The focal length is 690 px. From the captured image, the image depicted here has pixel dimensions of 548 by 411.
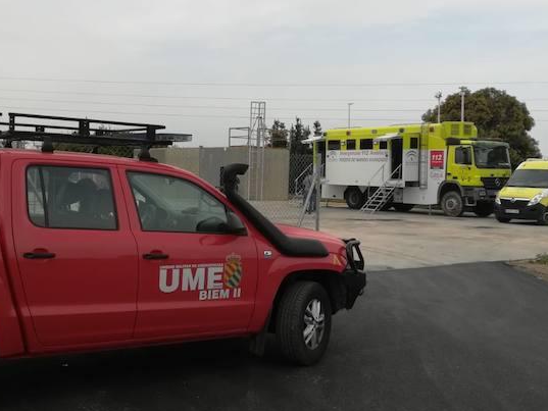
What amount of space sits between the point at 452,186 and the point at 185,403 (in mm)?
23766

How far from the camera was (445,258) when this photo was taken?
1398cm

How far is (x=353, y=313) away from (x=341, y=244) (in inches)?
83.0

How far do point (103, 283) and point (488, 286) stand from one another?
7582 mm

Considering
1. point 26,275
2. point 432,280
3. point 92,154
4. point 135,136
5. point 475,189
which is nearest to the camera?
point 26,275

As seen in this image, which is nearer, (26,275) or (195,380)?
(26,275)

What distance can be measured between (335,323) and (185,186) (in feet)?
9.90

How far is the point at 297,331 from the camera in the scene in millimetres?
5599

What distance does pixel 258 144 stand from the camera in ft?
68.2

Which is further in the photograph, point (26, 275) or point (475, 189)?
point (475, 189)

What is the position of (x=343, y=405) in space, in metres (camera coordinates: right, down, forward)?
(0.48, 1.39, 4.82)

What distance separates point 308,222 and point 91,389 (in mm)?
16856

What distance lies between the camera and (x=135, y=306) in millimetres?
4776

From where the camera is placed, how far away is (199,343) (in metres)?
6.57

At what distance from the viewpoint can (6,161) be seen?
4.48m

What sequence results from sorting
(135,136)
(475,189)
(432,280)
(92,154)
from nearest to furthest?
(92,154) → (135,136) → (432,280) → (475,189)

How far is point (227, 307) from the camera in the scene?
527cm

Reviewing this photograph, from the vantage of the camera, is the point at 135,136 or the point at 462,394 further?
the point at 135,136

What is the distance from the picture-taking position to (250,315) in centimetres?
545

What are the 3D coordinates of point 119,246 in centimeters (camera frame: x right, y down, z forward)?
(-106, 28, 471)

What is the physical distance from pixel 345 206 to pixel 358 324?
26205 mm

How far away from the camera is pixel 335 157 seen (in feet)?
101

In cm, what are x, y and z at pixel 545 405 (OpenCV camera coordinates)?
(194, 143, 496)
